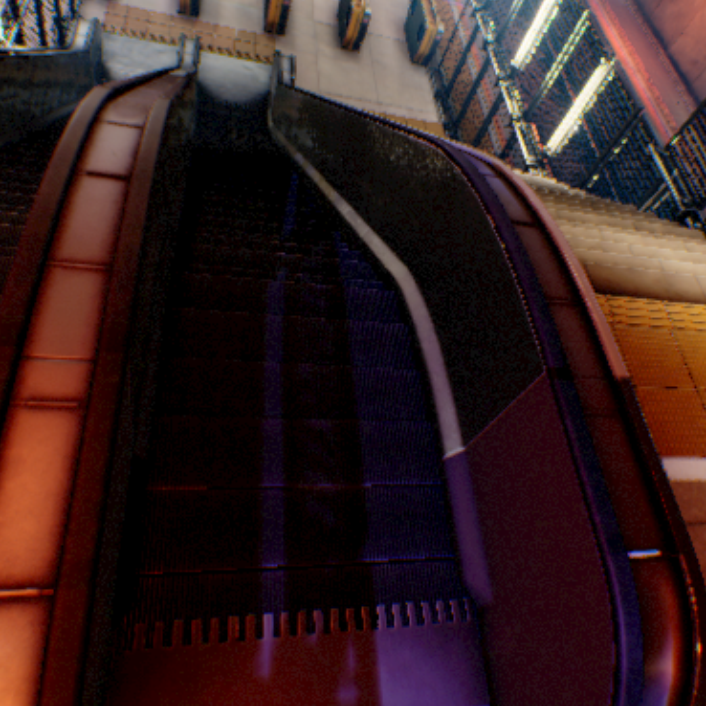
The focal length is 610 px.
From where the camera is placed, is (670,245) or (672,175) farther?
(672,175)

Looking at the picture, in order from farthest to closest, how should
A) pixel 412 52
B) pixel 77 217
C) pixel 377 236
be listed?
pixel 412 52, pixel 377 236, pixel 77 217

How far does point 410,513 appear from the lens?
3069 millimetres

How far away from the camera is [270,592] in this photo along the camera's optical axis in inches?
108

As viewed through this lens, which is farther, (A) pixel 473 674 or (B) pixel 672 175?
(B) pixel 672 175

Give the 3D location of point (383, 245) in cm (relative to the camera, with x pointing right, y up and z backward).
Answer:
(25, 83, -457)

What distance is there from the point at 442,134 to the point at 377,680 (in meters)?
14.1

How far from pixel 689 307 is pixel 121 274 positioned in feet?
13.1

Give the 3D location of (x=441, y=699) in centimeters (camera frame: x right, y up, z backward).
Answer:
(38, -142, -268)

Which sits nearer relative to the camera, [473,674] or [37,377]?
[37,377]

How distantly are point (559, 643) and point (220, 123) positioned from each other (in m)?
12.7

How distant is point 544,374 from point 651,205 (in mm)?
6955

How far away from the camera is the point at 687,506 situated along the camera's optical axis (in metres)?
3.53

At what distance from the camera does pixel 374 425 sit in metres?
3.25

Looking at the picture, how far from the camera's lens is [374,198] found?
4.94 metres

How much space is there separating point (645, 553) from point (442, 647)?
105 centimetres

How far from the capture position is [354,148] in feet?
18.5

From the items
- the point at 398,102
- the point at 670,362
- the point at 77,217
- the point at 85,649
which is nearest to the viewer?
the point at 85,649

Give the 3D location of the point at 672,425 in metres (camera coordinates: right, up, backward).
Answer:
(2.01, -0.44, -3.78)

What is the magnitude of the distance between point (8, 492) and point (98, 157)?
1514 millimetres

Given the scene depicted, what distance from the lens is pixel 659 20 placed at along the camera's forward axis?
2060 centimetres

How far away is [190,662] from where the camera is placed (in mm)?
2527

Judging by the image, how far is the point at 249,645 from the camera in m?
2.61
